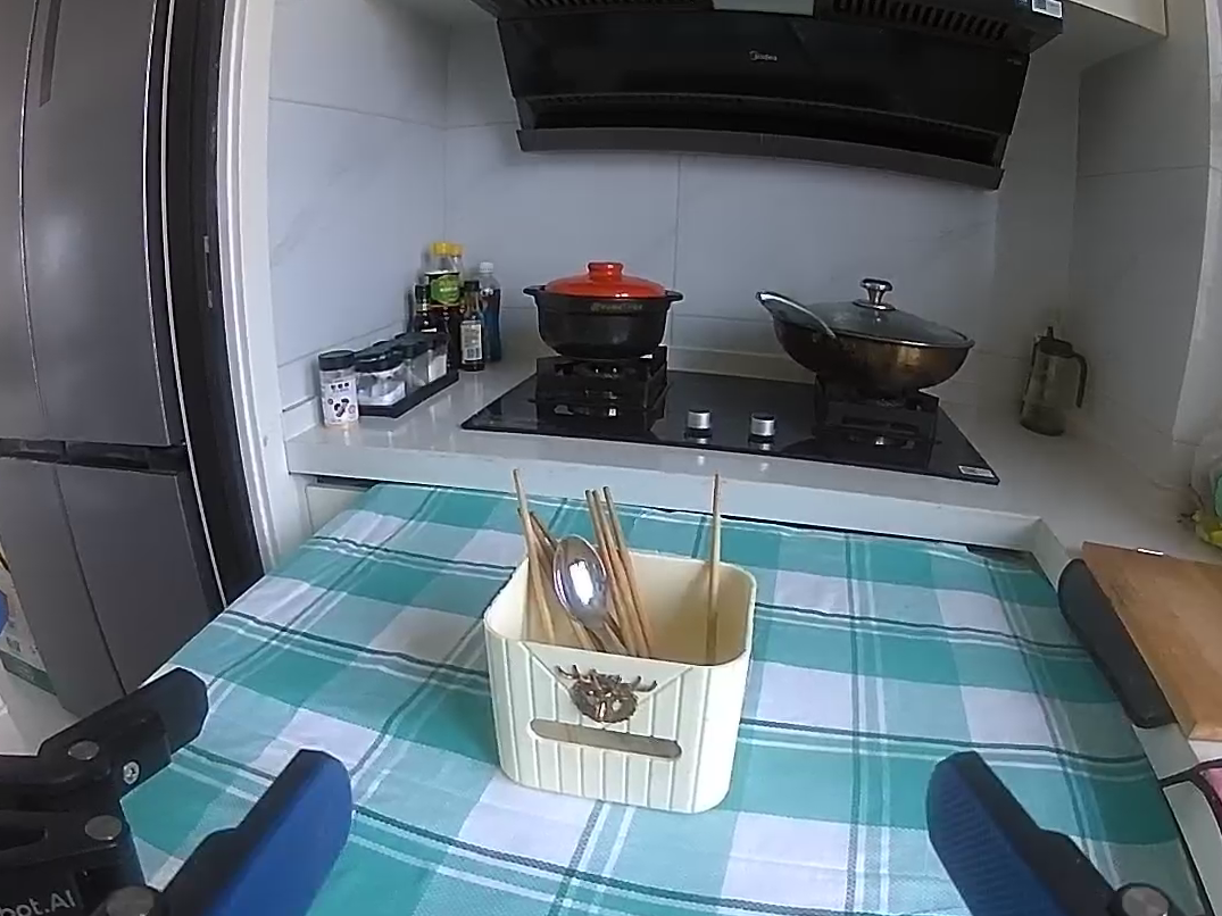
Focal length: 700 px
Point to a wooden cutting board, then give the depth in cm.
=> (1208, 642), 47.9cm
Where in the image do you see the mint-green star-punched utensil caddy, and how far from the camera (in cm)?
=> The camera can't see the mint-green star-punched utensil caddy from here.
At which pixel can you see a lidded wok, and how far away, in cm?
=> (866, 340), 89.0cm
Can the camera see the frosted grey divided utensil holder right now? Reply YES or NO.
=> NO
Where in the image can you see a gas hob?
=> (740, 421)
